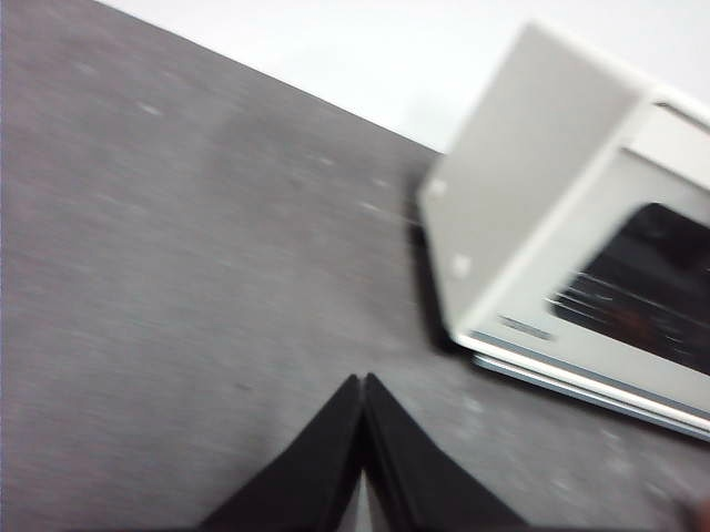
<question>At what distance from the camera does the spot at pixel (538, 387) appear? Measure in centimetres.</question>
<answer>around 37.7 cm</answer>
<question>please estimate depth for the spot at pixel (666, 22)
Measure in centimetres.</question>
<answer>around 63.1 cm</answer>
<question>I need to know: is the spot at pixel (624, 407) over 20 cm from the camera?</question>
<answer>yes</answer>
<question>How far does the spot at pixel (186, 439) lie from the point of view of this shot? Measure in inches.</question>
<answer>around 8.8 in</answer>
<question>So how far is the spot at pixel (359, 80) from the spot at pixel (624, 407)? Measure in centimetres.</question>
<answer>around 51.1 cm</answer>
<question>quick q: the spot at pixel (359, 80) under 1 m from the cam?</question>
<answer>yes</answer>
